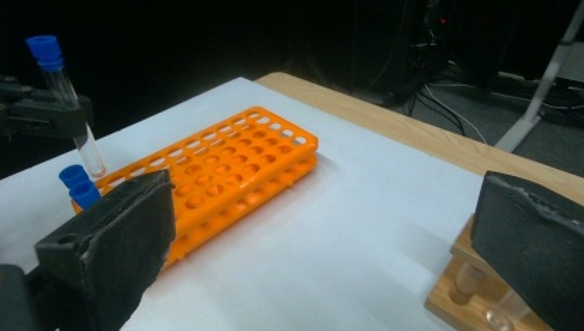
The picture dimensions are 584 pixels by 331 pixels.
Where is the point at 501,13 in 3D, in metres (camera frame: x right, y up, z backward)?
(0.934, 0.678, -1.353)

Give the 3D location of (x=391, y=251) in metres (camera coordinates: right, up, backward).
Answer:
(0.094, -0.081, -0.288)

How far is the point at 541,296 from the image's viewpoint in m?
0.067

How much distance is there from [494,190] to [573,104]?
2.041m

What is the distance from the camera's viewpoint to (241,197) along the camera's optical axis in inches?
11.98

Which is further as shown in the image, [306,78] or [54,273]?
[306,78]

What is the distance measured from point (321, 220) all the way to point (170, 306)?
0.161 metres

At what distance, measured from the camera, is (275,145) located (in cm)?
34.7

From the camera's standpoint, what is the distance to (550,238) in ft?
0.209

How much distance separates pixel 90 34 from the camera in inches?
36.17

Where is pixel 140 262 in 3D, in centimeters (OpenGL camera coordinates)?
(-3.5, -2.3, -7.0)

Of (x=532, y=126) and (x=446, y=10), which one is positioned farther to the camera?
(x=446, y=10)

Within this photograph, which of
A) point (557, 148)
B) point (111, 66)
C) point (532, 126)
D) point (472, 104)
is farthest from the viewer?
point (472, 104)

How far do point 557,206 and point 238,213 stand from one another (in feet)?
0.892

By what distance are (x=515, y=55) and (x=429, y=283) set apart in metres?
2.030

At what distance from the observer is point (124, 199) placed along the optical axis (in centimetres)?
6.9

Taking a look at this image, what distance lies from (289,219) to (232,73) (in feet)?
4.148

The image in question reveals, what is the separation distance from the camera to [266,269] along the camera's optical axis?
0.282 m

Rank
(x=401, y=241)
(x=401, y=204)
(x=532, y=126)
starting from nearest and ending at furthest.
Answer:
(x=401, y=241) < (x=401, y=204) < (x=532, y=126)

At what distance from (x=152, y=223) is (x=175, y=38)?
4.138 feet

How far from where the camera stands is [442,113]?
1632 millimetres

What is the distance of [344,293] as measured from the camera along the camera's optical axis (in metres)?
0.259

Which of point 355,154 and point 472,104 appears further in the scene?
point 472,104
